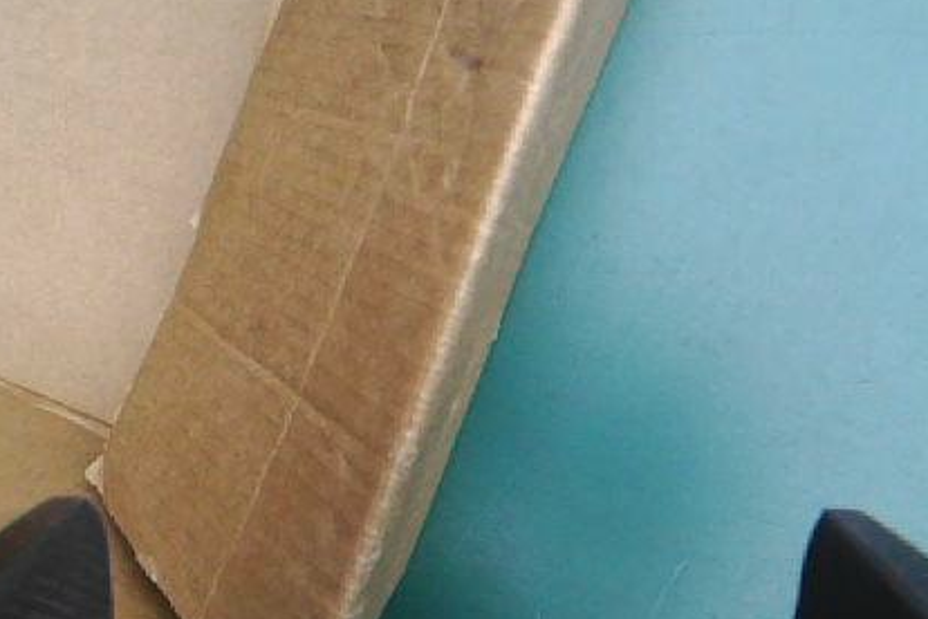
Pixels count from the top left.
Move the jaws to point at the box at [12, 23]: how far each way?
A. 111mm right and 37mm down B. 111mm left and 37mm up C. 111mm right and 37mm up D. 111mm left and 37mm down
B
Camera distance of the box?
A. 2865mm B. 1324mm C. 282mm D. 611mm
C
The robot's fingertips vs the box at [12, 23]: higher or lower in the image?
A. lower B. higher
A
